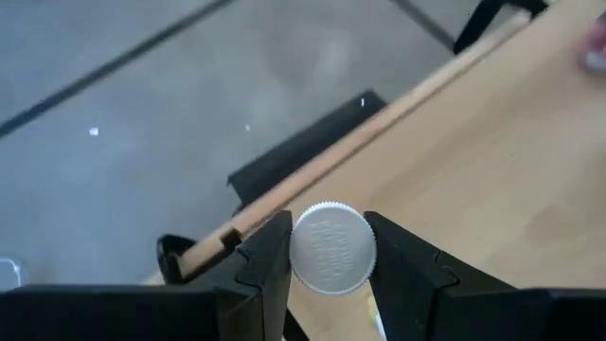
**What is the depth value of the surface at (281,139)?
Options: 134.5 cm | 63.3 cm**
134.5 cm

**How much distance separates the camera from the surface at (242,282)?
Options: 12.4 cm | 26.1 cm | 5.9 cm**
5.9 cm

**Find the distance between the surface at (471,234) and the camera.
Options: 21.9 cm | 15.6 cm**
21.9 cm

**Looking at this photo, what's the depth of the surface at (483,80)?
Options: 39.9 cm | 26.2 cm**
26.2 cm

